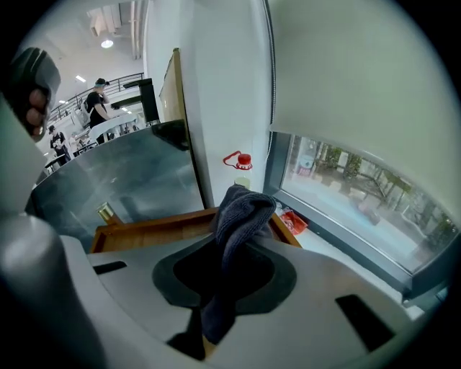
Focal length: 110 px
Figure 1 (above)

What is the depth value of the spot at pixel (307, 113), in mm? 202 millimetres
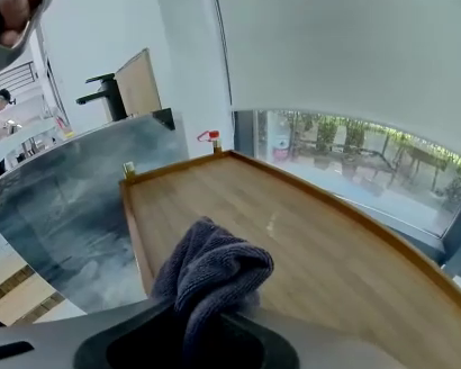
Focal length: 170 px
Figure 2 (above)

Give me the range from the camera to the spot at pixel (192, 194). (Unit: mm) 292 millimetres
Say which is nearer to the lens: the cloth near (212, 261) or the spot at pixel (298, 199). the cloth near (212, 261)
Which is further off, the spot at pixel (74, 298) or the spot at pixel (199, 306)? the spot at pixel (74, 298)
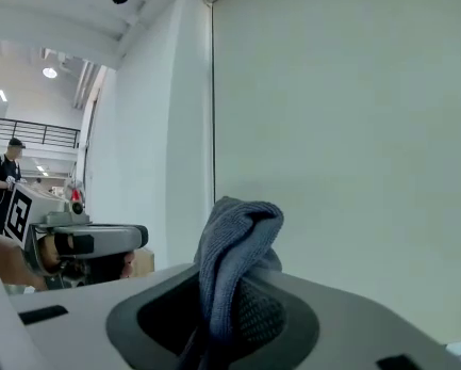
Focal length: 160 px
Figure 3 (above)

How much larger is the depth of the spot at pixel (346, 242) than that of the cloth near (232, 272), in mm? 292 millimetres
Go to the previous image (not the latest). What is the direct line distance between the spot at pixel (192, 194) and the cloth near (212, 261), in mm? 215 millimetres
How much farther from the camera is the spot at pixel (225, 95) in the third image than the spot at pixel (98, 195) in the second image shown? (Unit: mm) 356 millimetres
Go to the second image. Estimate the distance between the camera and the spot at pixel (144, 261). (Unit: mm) 143 millimetres
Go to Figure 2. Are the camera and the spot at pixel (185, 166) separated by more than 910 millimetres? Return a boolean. false
